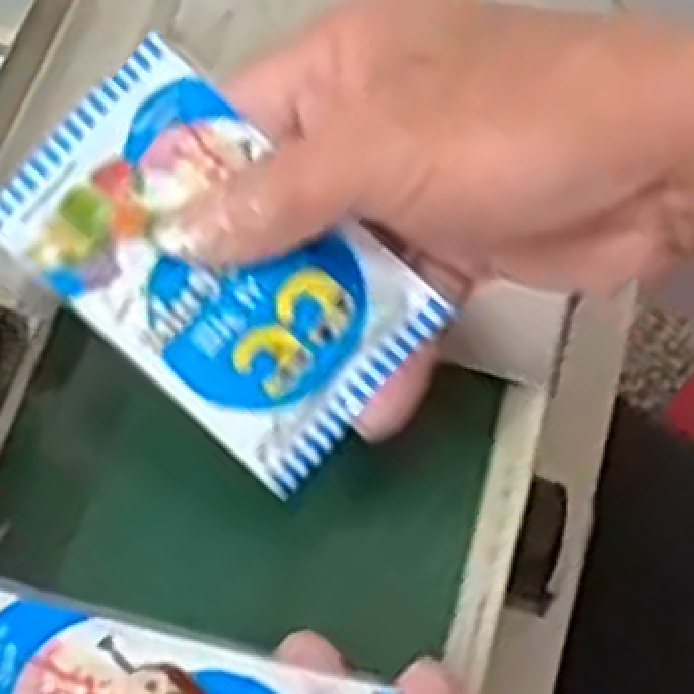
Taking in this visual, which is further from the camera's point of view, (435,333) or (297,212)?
(435,333)

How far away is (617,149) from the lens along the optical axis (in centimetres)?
28.5

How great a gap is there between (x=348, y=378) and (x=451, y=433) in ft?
0.237

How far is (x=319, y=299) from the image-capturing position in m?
0.339

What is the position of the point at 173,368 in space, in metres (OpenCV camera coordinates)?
(-0.044, 0.005, 0.335)

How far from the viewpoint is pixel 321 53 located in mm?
326

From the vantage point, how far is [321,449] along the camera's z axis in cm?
34.0

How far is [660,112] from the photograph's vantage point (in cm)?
28.3

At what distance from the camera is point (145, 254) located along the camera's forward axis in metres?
0.334

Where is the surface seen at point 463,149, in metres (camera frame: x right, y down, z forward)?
(0.025, -0.043, 0.291)

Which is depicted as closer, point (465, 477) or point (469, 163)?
point (469, 163)

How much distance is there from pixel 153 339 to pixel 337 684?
97 millimetres

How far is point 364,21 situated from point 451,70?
34 mm

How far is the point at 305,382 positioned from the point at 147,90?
0.085m

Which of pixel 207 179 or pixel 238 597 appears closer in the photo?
pixel 207 179

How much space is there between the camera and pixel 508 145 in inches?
11.38

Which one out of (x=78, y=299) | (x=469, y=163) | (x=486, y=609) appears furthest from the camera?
(x=486, y=609)

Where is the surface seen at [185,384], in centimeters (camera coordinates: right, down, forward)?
(-4.1, 0.9, 33.6)

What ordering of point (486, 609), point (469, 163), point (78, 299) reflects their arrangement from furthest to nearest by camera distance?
point (486, 609) > point (78, 299) > point (469, 163)

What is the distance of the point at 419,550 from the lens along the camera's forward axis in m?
0.398

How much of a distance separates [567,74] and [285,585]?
0.581 feet

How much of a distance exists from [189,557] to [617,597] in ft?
0.853

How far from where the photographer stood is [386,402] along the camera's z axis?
342mm
